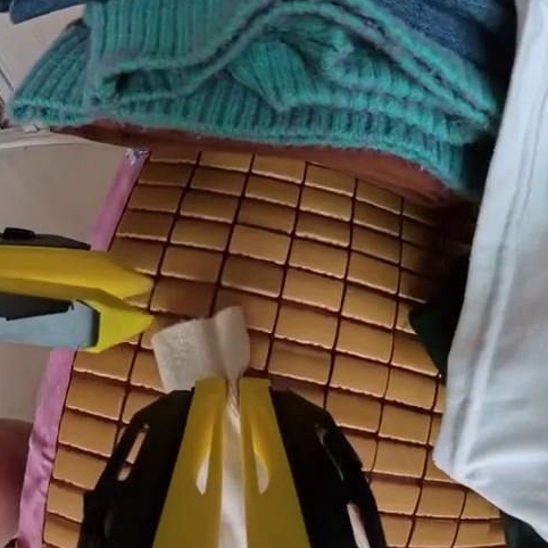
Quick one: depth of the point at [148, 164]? The depth is 25.9 cm.
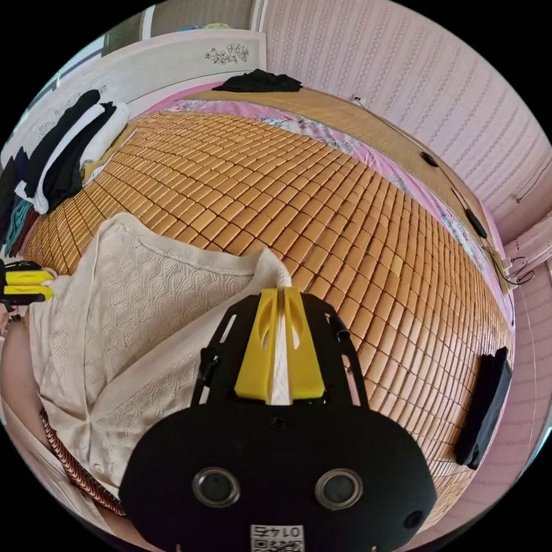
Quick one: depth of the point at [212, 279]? The depth is 21.3 cm.
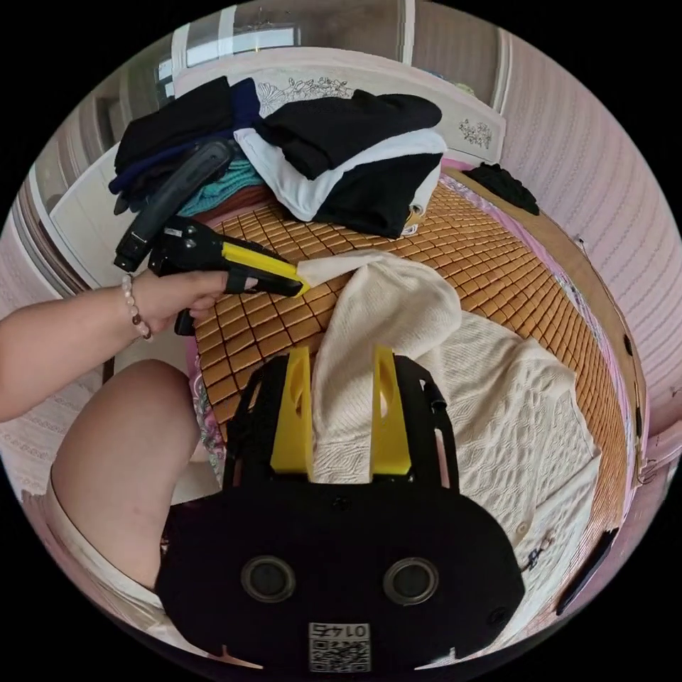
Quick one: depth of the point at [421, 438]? The depth is 6.6 cm.
